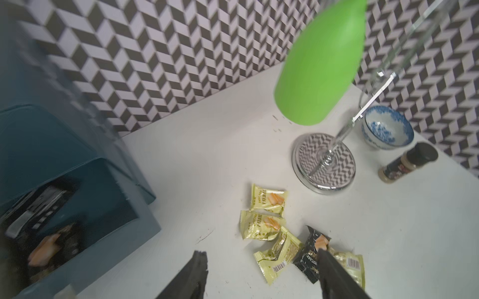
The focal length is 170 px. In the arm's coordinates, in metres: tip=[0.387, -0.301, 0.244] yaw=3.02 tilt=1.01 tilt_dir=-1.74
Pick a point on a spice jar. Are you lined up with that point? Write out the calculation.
Spice jar: pixel (423, 154)
Spot straight below the gripper: (240, 261)
Error right in the image ≈ 0.339 m
Error up in the image ≈ 0.166 m
Image right, in the arm's axes = (cos(yaw), sin(yaw)) = (cos(3.02), sin(3.02)) = (-0.993, 0.121)
Image up, in the arm's axes = (-sin(yaw), cos(yaw)) = (-0.121, -0.993)
Move = error right × image right + error up × image up = 0.339 × (-0.993, 0.121) + 0.166 × (-0.121, -0.993) = (-0.357, -0.124) m
New position = tip + move = (0.387, -0.301) + (-0.357, -0.124) = (0.030, -0.425) m
Distance to move = √((-0.357)² + (-0.124)²) = 0.378 m
Lined up (within 0.02 m)? 0.378 ≥ 0.02, so no
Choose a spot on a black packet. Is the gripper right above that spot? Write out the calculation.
Black packet: pixel (305, 262)
Spot straight below the gripper: (240, 261)
Error right in the image ≈ 0.111 m
Error up in the image ≈ -0.001 m
Image right, in the arm's axes = (cos(yaw), sin(yaw)) = (cos(3.02), sin(3.02)) = (-0.993, 0.121)
Image up, in the arm's axes = (-sin(yaw), cos(yaw)) = (-0.121, -0.993)
Move = error right × image right + error up × image up = 0.111 × (-0.993, 0.121) + (-0.001) × (-0.121, -0.993) = (-0.110, 0.014) m
New position = tip + move = (0.387, -0.301) + (-0.110, 0.014) = (0.277, -0.287) m
Distance to move = √((-0.110)² + 0.014²) = 0.111 m
Lined up (within 0.02 m)? 0.111 ≥ 0.02, so no
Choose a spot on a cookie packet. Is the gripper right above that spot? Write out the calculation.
Cookie packet: pixel (273, 259)
Spot straight below the gripper: (240, 261)
Error right in the image ≈ 0.056 m
Error up in the image ≈ 0.004 m
Image right, in the arm's axes = (cos(yaw), sin(yaw)) = (cos(3.02), sin(3.02)) = (-0.993, 0.121)
Image up, in the arm's axes = (-sin(yaw), cos(yaw)) = (-0.121, -0.993)
Move = error right × image right + error up × image up = 0.056 × (-0.993, 0.121) + 0.004 × (-0.121, -0.993) = (-0.056, 0.003) m
New position = tip + move = (0.387, -0.301) + (-0.056, 0.003) = (0.331, -0.298) m
Distance to move = √((-0.056)² + 0.003²) = 0.056 m
Lined up (within 0.02 m)? 0.056 ≥ 0.02, so no
